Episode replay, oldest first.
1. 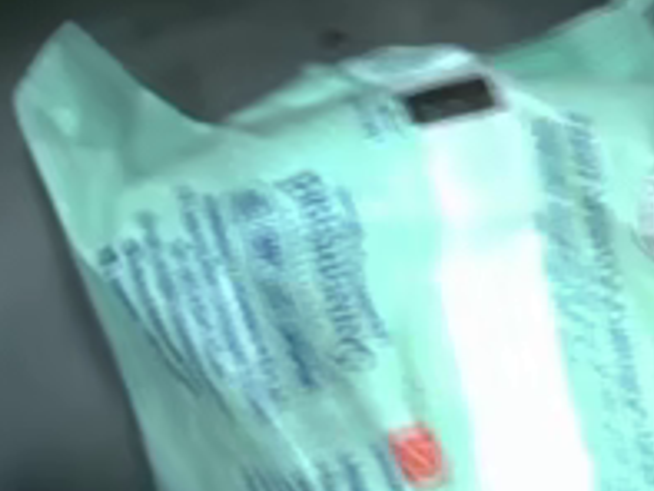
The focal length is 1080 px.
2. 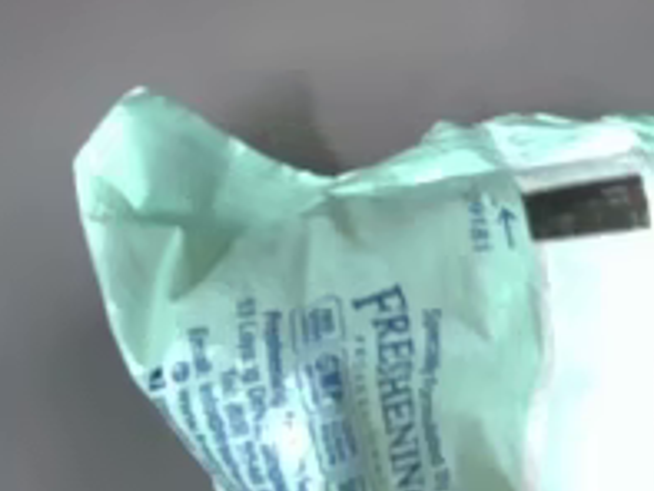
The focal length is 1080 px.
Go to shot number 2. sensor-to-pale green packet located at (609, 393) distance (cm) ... 9.5
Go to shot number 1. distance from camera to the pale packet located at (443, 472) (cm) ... 10.4
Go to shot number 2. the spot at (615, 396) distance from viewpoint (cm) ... 9.4
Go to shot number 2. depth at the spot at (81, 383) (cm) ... 11.3
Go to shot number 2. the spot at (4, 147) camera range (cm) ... 11.0
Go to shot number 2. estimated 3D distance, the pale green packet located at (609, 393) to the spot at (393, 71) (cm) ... 4.0
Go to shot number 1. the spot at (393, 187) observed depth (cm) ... 10.9
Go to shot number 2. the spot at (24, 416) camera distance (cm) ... 11.3
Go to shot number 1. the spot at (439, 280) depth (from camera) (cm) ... 10.8
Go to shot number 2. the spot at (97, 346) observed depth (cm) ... 11.3
